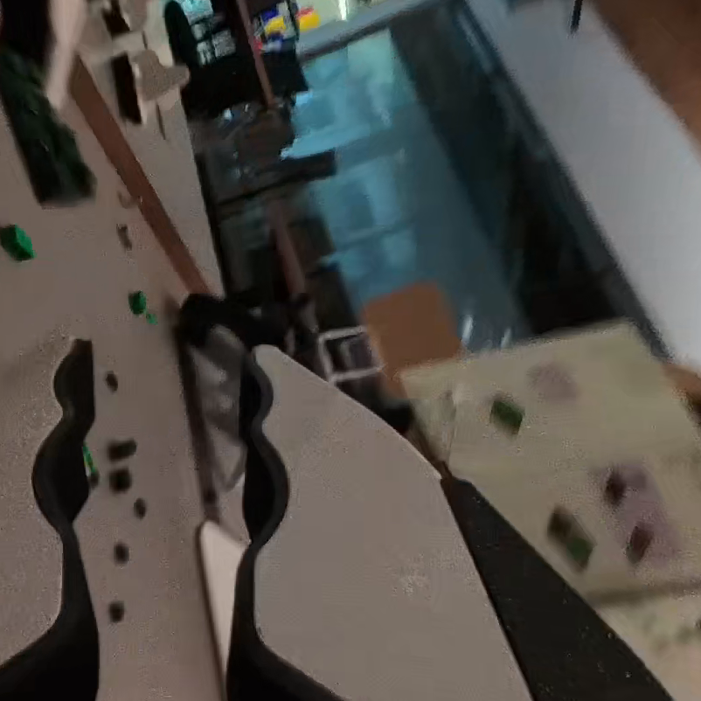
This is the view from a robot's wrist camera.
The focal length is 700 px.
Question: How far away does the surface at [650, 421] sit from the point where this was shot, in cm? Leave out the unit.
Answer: 54.8

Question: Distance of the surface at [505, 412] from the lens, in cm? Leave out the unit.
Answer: 53.7

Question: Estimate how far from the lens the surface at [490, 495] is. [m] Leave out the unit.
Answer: 0.494

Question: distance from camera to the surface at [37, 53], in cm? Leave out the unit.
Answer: 14.4

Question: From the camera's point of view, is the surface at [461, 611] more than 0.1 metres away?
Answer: No.

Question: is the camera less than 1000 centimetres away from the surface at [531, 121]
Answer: Yes.

